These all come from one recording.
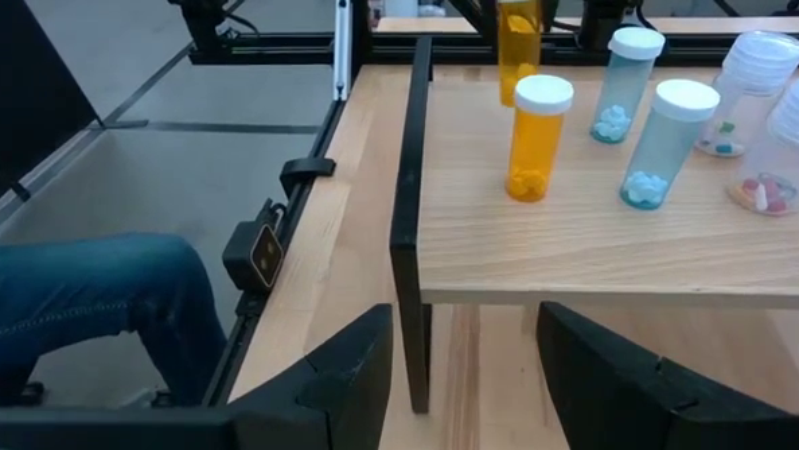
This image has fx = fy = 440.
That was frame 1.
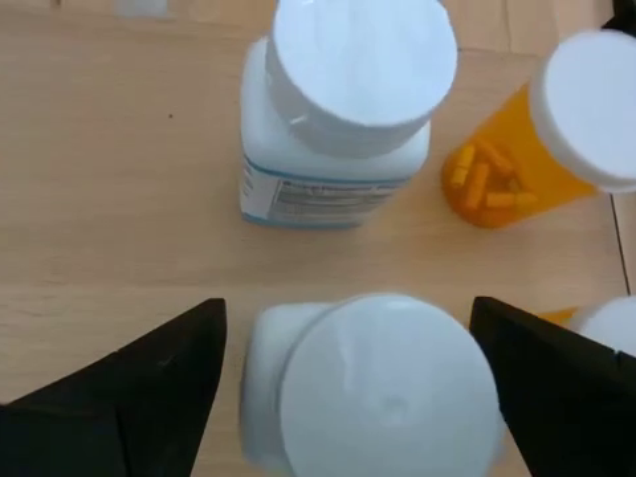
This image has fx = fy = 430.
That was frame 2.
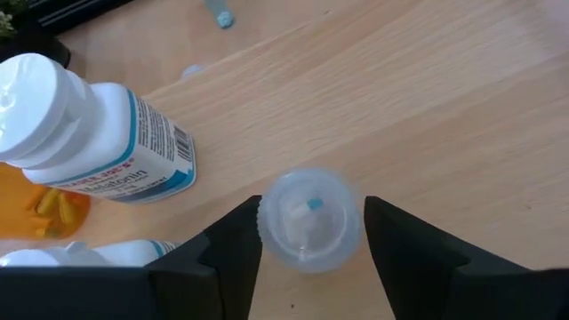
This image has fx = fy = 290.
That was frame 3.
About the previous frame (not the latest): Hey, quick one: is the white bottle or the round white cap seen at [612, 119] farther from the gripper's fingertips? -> the round white cap
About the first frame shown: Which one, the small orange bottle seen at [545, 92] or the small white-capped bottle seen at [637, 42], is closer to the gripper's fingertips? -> the small orange bottle
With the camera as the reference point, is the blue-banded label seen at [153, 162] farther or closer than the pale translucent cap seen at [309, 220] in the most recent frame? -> farther
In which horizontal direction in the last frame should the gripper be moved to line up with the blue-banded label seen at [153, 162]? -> left
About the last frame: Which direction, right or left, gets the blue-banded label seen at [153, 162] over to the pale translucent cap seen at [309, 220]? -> right
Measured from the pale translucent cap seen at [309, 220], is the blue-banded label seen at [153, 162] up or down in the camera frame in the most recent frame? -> up
